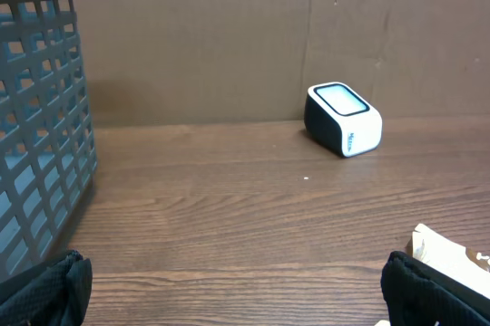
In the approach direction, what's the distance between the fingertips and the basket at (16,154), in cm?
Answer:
13.7 centimetres.
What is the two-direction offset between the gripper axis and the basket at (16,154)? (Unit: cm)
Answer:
The sideways and vertical offset from the gripper's axis to the basket at (16,154) is 16.4 centimetres to the left and 2.2 centimetres down.
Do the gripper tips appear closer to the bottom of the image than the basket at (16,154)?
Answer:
Yes.
